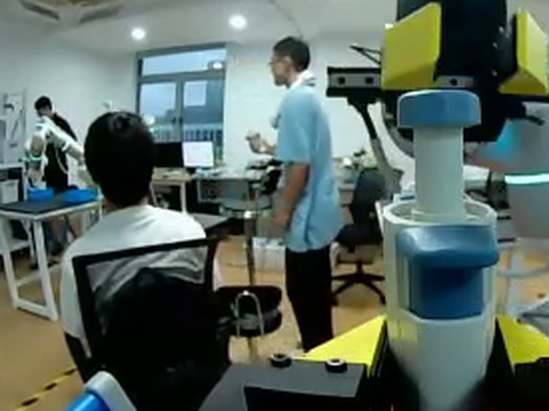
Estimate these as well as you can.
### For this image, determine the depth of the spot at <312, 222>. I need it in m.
1.83 m

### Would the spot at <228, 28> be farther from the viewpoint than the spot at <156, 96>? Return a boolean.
False

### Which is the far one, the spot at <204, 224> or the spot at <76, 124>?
The spot at <76, 124>

